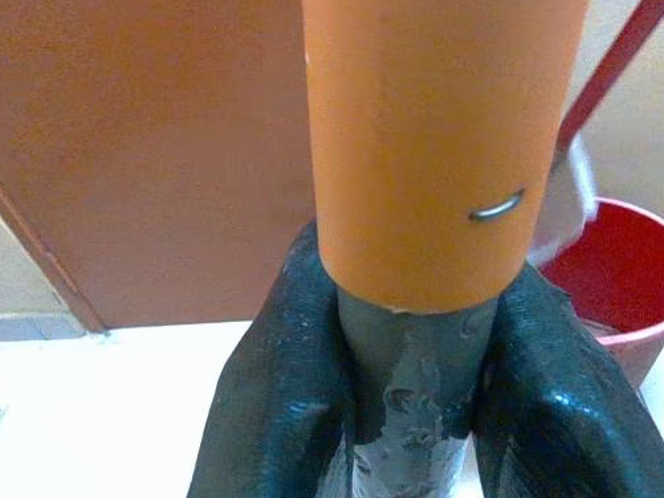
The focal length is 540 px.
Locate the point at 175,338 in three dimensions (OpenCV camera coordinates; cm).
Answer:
(-29.6, 17.0, 105.2)

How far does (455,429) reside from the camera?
75mm

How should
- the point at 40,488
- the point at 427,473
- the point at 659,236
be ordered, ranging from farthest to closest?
the point at 40,488
the point at 659,236
the point at 427,473

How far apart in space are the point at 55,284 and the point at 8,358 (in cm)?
21.3

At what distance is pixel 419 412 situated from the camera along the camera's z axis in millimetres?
71

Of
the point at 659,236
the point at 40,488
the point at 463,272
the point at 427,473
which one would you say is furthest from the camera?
the point at 40,488

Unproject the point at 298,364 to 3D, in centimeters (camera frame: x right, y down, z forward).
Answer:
(-0.4, 1.3, 6.1)

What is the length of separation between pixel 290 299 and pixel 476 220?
0.025m

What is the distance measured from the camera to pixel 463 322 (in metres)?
0.062

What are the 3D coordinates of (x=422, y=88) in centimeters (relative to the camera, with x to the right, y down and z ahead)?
(1.0, -1.7, 5.6)

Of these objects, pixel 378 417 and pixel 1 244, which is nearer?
pixel 378 417

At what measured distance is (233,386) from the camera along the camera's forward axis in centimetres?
6.2

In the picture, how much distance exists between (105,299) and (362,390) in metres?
1.060

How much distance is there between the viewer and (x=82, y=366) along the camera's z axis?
1041mm

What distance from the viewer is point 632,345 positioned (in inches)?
23.46

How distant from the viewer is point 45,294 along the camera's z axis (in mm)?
1043

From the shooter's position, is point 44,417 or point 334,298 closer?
point 334,298

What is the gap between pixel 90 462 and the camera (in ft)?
2.949

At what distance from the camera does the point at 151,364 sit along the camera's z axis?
1.016 metres

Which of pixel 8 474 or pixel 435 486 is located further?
pixel 8 474

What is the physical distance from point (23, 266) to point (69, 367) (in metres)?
0.206
